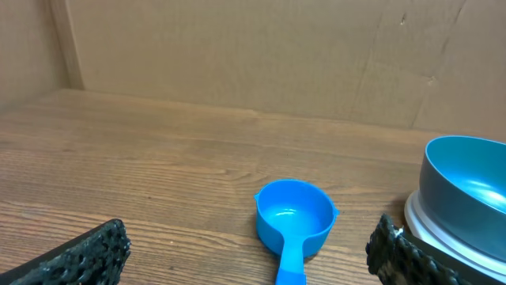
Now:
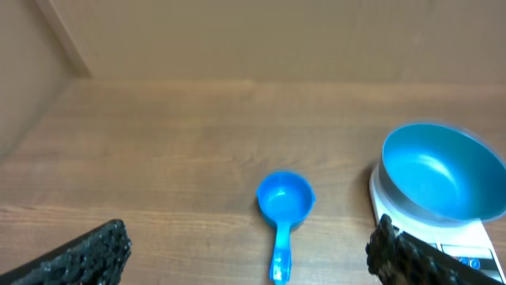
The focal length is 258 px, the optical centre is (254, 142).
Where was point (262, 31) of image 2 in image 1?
[273, 58]
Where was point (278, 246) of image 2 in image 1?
[286, 268]
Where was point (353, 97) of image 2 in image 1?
[367, 135]
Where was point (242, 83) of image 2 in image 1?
[245, 112]
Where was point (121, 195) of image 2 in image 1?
[67, 192]
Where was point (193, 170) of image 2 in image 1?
[172, 177]
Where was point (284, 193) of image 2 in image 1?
[290, 213]
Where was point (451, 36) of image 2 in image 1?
[465, 83]
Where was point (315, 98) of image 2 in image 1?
[324, 131]
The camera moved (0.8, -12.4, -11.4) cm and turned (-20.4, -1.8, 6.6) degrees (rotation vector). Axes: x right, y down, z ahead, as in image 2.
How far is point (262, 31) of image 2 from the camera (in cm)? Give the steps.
Same point in image 1: (273, 58)
Lens distortion: small
With the camera's turn undone = (273, 58) rotated by (20.4, 1.8, -6.6) degrees = (268, -66)
Shift in y = -66 − 31 = -97 px
Pixels from centre = -66 − 142 = -208 px
Depth = (focal length × move down − pixels from centre × move ahead) ÷ shift = (258 × (-12.4) − (-208) × (-11.4)) ÷ (-97) = (-3199.2 − 2371.2) ÷ (-97) = -5570.4 ÷ (-97) = 57.4 cm
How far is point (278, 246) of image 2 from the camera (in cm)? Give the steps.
Same point in image 1: (286, 268)
Lens distortion: small
With the camera's turn undone = (286, 268) rotated by (20.4, 1.8, -6.6) degrees = (299, 164)
Shift in y = 164 − 246 = -82 px
Pixels from centre = 164 − 142 = 22 px
Depth = (focal length × move down − pixels from centre × move ahead) ÷ shift = (258 × (-12.4) − 22 × (-11.4)) ÷ (-82) = (-3199.2 − (-250.8)) ÷ (-82) = -2948.4 ÷ (-82) = 36.0 cm
